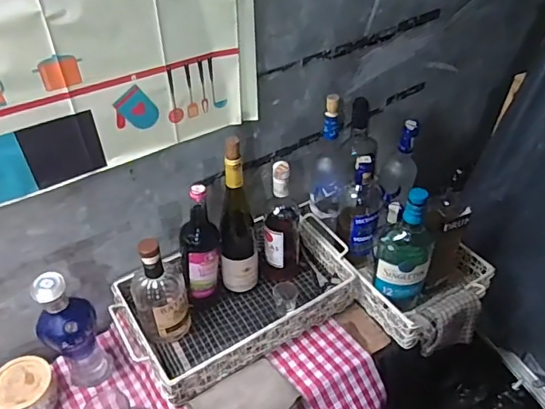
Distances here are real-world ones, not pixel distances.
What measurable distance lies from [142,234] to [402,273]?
19.03 inches

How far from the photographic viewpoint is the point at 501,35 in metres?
1.189

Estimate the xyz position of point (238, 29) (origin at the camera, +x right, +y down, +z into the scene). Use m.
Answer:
(-0.053, -0.274, 0.771)

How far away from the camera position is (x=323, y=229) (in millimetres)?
1018

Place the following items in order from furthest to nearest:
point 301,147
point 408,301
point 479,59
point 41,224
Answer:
1. point 479,59
2. point 301,147
3. point 408,301
4. point 41,224

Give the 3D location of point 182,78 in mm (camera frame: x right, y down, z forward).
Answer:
(-141, -197, 770)

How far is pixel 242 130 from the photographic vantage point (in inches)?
35.25

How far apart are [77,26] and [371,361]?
0.717m

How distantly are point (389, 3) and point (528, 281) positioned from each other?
0.634m

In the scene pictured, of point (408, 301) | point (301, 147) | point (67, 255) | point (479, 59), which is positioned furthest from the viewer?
point (479, 59)

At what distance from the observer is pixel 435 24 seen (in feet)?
3.392

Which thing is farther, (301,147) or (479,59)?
(479,59)

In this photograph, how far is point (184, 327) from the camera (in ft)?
2.958

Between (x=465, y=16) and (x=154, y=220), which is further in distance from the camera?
(x=465, y=16)

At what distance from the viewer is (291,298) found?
95.7cm

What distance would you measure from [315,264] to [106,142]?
0.487m

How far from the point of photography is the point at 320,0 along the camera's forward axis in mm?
835

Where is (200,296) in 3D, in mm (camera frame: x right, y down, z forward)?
(-137, 173, 911)

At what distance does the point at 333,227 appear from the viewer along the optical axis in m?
1.039

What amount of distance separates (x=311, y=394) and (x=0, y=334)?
1.785 feet

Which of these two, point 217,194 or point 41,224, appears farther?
point 217,194

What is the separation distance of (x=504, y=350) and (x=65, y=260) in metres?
0.926

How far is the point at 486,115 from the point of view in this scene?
130.7 centimetres
